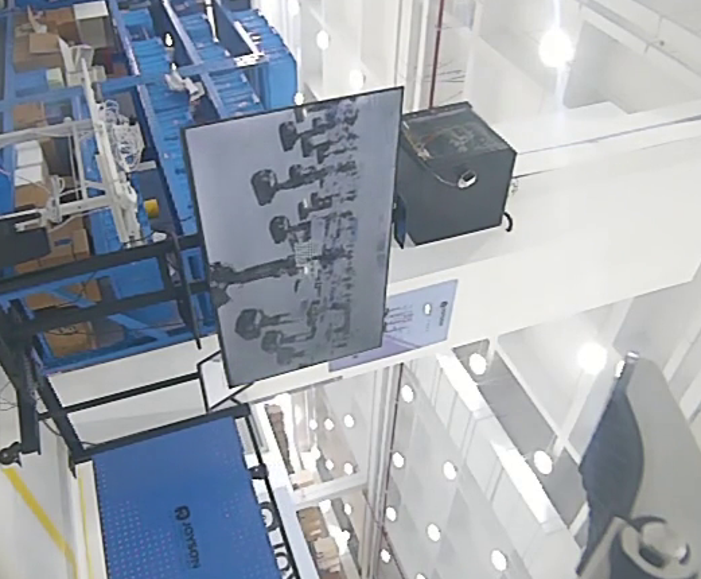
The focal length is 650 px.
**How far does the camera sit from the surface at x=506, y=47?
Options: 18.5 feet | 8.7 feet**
18.5 feet

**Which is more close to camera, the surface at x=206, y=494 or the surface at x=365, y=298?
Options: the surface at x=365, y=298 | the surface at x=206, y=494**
the surface at x=365, y=298

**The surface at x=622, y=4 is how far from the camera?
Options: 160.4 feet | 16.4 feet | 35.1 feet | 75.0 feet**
16.4 feet

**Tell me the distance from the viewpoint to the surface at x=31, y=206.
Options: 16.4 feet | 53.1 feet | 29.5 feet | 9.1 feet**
9.1 feet

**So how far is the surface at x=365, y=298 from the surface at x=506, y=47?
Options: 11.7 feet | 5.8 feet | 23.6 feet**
11.7 feet

